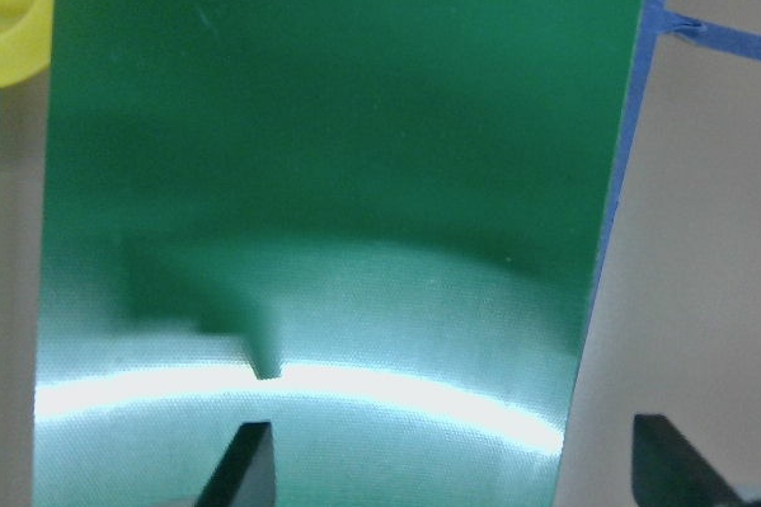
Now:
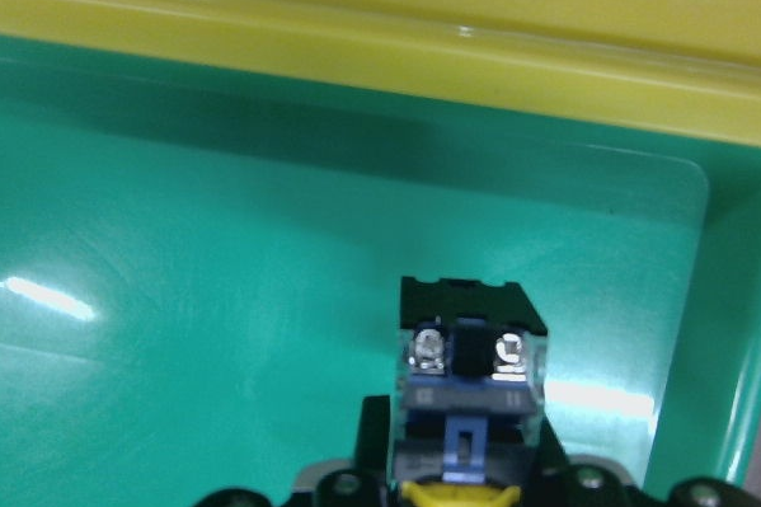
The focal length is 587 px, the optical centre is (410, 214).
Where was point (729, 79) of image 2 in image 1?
out of view
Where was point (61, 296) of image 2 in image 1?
out of view
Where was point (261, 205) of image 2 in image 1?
out of view
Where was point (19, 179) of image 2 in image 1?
out of view
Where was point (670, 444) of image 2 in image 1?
out of view
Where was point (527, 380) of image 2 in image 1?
moved
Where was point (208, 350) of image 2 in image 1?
out of view
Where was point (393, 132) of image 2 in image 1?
out of view
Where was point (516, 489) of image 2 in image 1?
on the gripper
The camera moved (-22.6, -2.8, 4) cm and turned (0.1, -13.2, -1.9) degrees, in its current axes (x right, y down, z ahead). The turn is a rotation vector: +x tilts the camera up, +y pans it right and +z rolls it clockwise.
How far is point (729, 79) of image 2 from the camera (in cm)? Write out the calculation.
Same point in image 1: out of view, so can't triangulate
Depth: about 17.0 cm
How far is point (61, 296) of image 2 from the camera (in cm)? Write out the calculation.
Same point in image 1: out of view, so can't triangulate
Depth: about 21.4 cm
